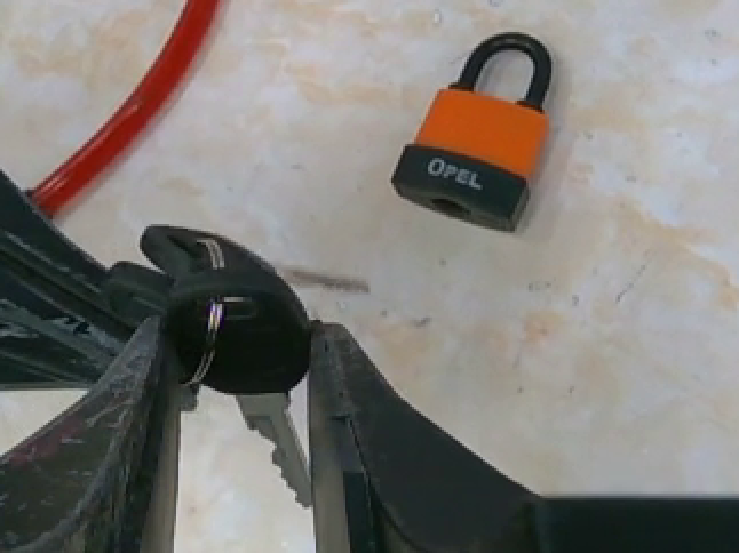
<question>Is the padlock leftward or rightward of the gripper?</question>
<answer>Right</answer>
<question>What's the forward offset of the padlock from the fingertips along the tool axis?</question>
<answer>About 0.132 meters</answer>
